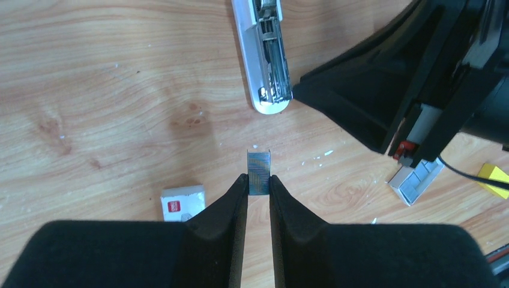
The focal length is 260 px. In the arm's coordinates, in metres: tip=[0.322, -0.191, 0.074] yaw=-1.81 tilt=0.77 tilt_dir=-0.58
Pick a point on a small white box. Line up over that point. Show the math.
Small white box: pixel (182, 200)
Where the gripper would land: (234, 157)
Offset right in the image ~ -0.042 m
Offset up in the image ~ -0.028 m
Image right, in the arm's axes = (cos(yaw), sin(yaw)) = (cos(-1.81), sin(-1.81)) = (-0.237, -0.972)
Image up, in the arm's axes = (-sin(yaw), cos(yaw)) = (0.972, -0.237)
Move = offset right * image right + offset up * image up = -0.042 * (-0.237, -0.972) + (-0.028) * (0.972, -0.237) = (-0.017, 0.047) m
Target = tip + move = (0.322, -0.191) + (-0.017, 0.047) = (0.305, -0.144) m
Distance to move = sqrt((-0.017)**2 + 0.047**2) = 0.050 m
Lined up before the move (within 0.02 m)? 0.050 >= 0.02, so no
